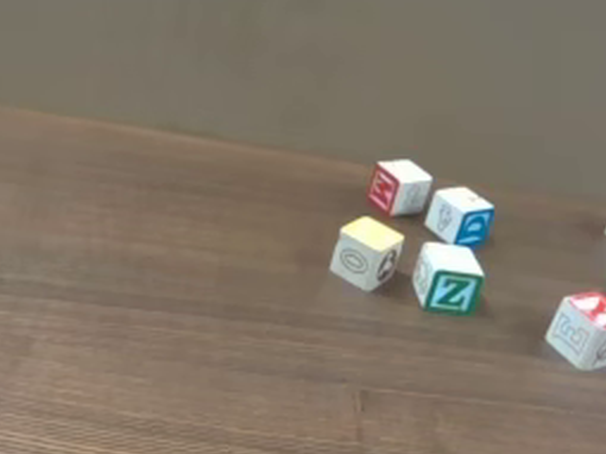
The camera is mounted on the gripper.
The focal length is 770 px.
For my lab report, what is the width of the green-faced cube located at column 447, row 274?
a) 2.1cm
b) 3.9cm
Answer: b
